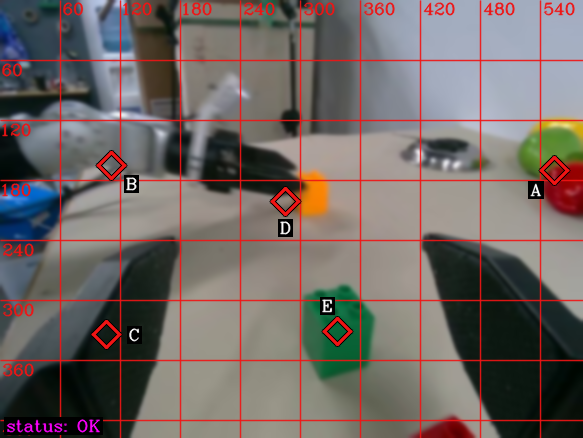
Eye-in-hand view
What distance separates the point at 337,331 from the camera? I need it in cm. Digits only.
19.4
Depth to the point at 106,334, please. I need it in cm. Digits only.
6.2
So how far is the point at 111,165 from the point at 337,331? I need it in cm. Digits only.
27.7
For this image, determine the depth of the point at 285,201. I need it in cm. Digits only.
43.6
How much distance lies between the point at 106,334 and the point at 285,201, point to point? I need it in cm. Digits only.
37.7
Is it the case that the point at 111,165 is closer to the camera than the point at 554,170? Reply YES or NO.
YES
